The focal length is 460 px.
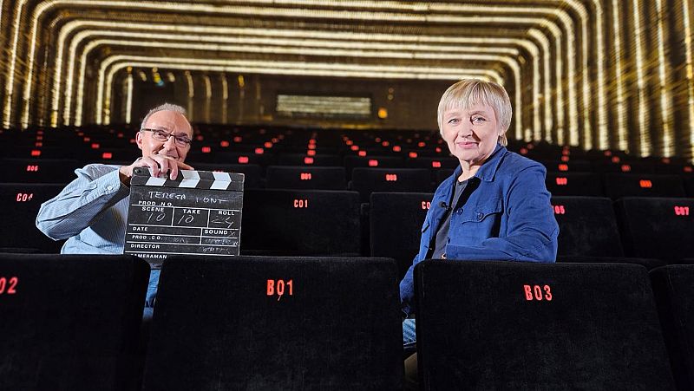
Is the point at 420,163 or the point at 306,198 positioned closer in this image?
the point at 306,198

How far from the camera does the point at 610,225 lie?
2193 millimetres

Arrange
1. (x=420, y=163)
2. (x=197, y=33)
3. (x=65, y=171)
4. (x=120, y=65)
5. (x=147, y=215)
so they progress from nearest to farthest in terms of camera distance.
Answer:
(x=147, y=215) < (x=65, y=171) < (x=420, y=163) < (x=197, y=33) < (x=120, y=65)

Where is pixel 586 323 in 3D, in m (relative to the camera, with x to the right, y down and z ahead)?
(0.53, 0.28, 1.01)

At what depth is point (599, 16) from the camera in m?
9.40

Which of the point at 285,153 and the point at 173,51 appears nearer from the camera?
the point at 285,153

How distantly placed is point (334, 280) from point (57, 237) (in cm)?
114

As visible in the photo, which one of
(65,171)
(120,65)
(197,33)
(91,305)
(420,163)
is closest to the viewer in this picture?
(91,305)

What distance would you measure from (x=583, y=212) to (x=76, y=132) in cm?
734

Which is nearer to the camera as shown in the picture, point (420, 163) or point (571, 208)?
point (571, 208)

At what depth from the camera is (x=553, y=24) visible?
10.9 meters

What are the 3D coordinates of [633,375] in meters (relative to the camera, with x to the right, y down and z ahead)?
(0.60, 0.38, 0.97)

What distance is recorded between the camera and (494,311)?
1.00m

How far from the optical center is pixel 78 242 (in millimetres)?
1659

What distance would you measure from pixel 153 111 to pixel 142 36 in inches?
469

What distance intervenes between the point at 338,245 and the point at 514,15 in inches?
401

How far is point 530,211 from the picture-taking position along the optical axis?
1217 mm

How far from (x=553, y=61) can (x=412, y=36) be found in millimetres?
3576

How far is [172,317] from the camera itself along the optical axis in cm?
96

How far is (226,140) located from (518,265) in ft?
22.0

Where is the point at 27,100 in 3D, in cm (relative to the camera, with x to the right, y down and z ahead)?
(-639, -191, 922)

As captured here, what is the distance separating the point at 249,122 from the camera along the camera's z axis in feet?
48.2

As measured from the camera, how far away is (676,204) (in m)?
2.27
